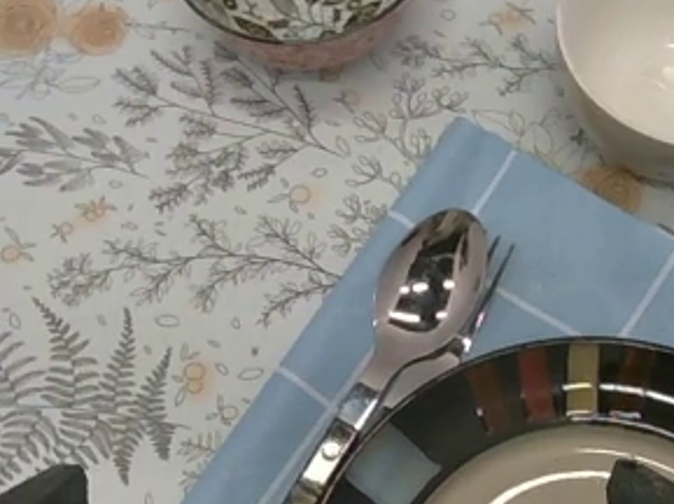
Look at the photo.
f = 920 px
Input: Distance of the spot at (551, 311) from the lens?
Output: 37.1cm.
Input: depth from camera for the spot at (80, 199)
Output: 43.1cm.
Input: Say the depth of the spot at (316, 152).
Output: 43.0cm.
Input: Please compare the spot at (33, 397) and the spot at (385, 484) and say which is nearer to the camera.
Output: The spot at (385, 484).
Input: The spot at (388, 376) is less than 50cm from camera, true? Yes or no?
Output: Yes.
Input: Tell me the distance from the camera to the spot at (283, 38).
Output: 42.3cm.
